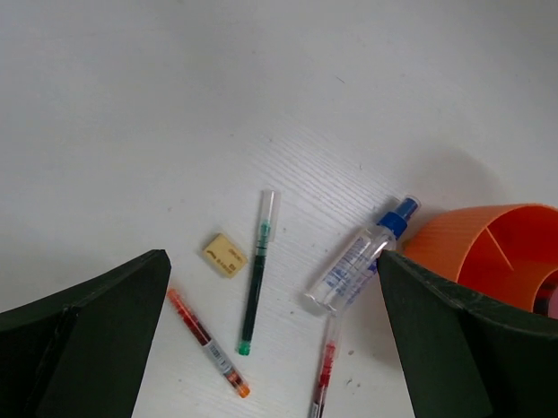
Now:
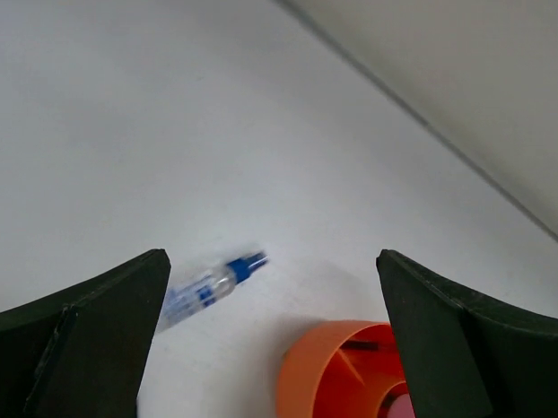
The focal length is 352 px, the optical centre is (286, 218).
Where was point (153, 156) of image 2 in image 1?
[264, 19]
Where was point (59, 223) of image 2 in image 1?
[174, 94]
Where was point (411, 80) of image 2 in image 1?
out of view
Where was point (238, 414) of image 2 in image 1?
[356, 300]
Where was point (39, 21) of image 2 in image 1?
out of view
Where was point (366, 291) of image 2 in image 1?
[494, 183]
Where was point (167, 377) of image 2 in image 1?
[287, 257]
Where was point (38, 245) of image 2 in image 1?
[156, 116]
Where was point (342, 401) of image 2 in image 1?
[481, 288]
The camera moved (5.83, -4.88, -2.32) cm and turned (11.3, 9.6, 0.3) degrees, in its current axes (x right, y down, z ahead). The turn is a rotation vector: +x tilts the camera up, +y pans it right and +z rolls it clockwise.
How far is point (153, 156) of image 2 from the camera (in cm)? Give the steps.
Match in image 1: (264, 19)
Lens distortion: small
With the camera's turn undone = (264, 19) rotated by (-11.3, -9.6, -0.3) degrees = (207, 99)
Parallax in y = 99 − 156 = -57 px
Pixels from centre = 99 − 218 = -119 px
Depth = (focal length × move down − pixels from centre × move ahead) / parallax = (352 × (-4.88) − (-119) × (-2.32)) / (-57) = (-1717.76 − 276.08) / (-57) = -1993.84 / (-57) = 35.0 cm
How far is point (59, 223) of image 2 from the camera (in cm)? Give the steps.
Match in image 1: (174, 94)
Lens distortion: small
With the camera's turn undone = (174, 94) rotated by (-11.3, -9.6, -0.3) degrees = (112, 163)
Parallax in y = 163 − 223 = -60 px
Pixels from centre = 163 − 218 = -55 px
Depth = (focal length × move down − pixels from centre × move ahead) / parallax = (352 × (-4.88) − (-55) × (-2.32)) / (-60) = (-1717.76 − 127.6) / (-60) = -1845.36 / (-60) = 30.8 cm
